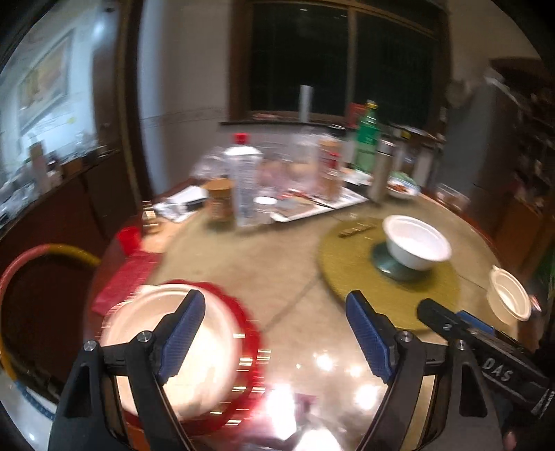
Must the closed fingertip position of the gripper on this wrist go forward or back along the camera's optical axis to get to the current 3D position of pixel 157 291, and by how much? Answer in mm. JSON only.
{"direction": "forward", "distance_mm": 65}

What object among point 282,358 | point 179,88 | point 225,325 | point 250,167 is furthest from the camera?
point 179,88

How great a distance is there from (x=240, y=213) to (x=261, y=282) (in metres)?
0.15

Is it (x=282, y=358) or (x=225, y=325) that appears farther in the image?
(x=282, y=358)

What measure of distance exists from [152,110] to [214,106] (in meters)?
0.55

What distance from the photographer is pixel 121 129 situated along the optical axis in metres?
1.01

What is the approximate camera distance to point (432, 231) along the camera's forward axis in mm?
372

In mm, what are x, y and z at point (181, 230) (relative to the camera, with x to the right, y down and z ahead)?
(-220, -9, 470)

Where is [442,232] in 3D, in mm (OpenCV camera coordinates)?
(509, -7, 504)

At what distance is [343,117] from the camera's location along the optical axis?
4.709ft

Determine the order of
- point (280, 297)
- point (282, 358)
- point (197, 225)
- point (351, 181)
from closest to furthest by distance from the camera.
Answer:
point (282, 358) < point (280, 297) < point (197, 225) < point (351, 181)

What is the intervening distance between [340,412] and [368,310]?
20.1 cm

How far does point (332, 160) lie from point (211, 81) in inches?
52.58

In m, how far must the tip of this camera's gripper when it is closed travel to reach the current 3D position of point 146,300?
0.15

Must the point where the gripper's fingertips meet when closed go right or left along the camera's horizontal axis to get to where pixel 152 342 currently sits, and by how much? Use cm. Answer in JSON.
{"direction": "left", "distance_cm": 4.8}

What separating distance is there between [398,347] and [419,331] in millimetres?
283

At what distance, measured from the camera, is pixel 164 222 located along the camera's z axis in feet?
1.65

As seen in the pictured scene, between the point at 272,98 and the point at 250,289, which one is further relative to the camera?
the point at 272,98

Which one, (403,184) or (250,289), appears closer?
(250,289)

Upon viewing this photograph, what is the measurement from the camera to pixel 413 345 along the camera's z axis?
0.06m

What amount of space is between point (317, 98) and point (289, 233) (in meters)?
1.40

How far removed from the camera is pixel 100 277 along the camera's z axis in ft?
1.09

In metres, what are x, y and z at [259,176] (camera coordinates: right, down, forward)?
(-0.031, -0.114, 0.404)

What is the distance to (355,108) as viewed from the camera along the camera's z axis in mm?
1355

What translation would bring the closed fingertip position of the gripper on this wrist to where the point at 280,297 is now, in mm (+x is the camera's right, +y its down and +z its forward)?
(9, 67, 203)

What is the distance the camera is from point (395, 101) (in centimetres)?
133.6

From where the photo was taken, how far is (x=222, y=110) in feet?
4.46
